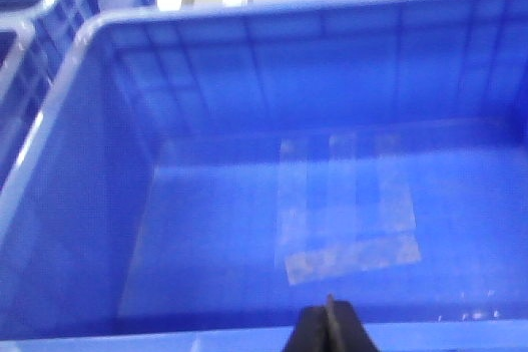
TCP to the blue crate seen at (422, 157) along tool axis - 0.402 m
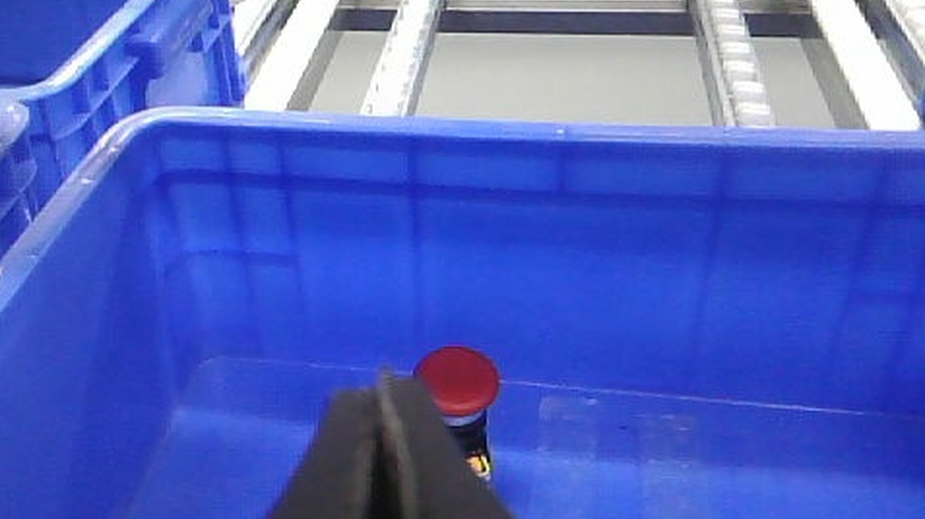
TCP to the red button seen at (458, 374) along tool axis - 0.268 m
